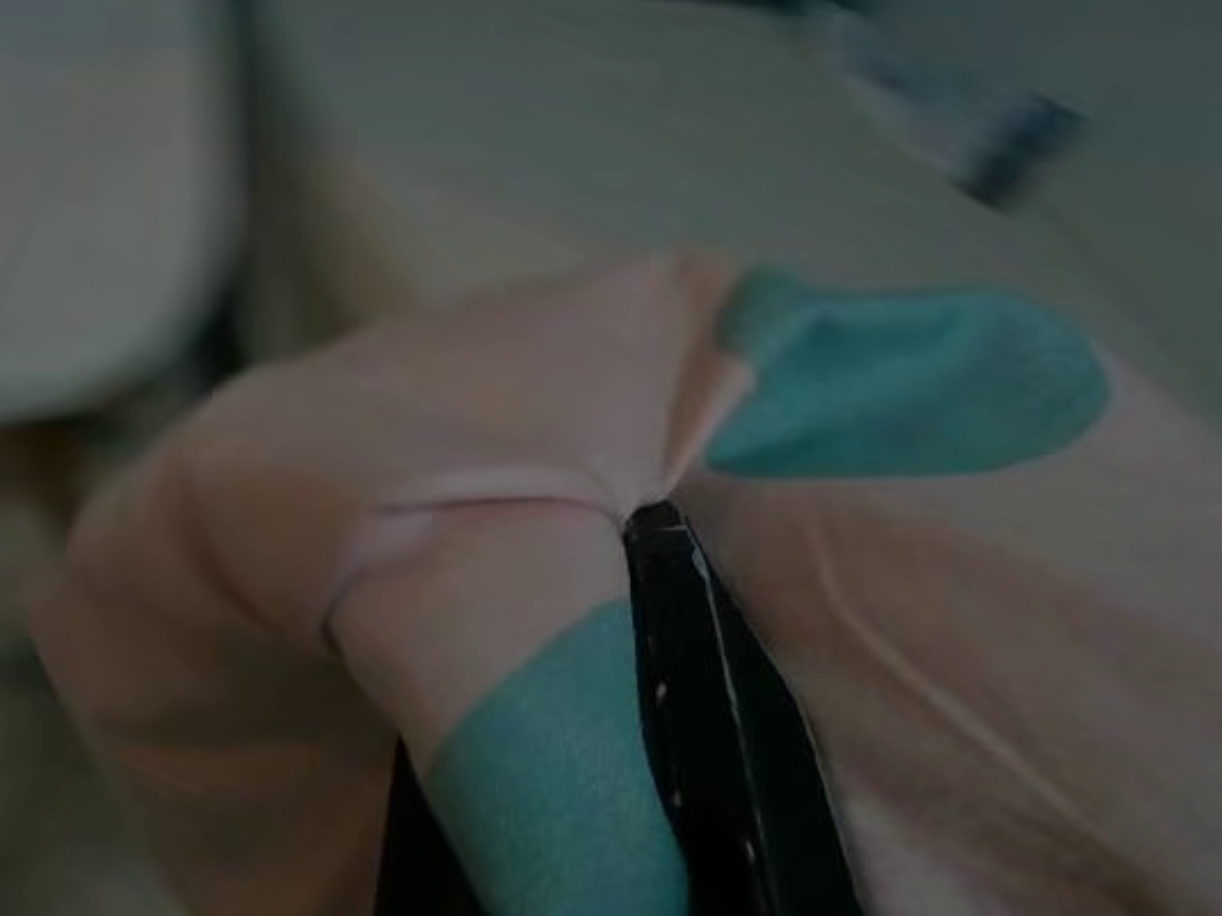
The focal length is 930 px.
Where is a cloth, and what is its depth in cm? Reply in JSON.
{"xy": [969, 531], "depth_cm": 9.3}
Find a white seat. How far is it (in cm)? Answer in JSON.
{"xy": [496, 131], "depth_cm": 78.8}
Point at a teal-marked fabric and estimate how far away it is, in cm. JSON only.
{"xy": [965, 382], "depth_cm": 9.5}
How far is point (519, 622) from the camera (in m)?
0.066
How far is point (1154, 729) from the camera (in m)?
0.074
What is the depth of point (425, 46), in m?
0.827
